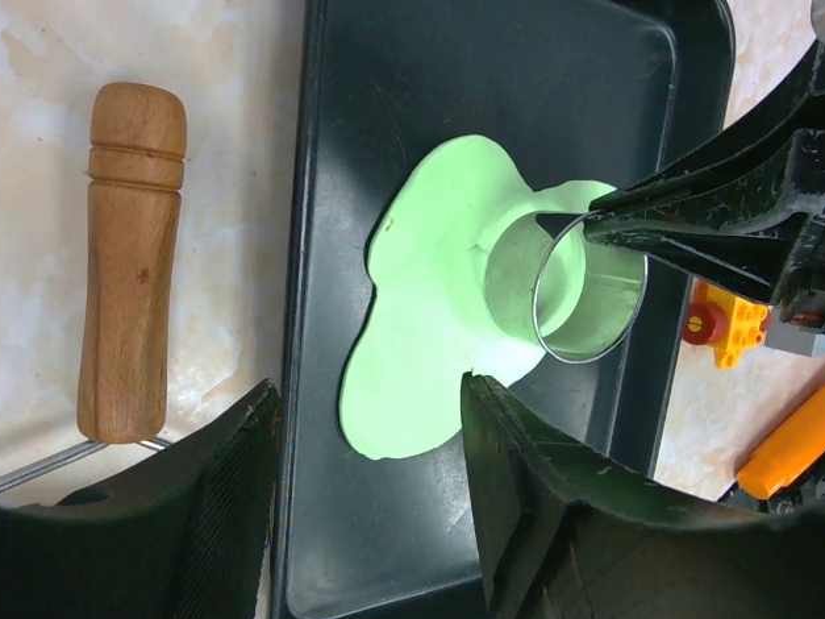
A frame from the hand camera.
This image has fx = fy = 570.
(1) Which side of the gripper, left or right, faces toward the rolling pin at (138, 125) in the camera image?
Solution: Left.
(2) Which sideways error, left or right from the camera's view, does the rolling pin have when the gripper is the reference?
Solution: Left.
